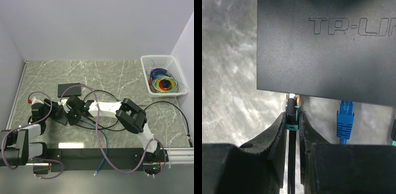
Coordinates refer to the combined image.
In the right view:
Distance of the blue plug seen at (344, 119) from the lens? 12.4 cm, roughly.
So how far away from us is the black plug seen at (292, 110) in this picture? 13.2 cm, roughly.
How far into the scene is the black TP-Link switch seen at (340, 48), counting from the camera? I'd say 10.4 cm.
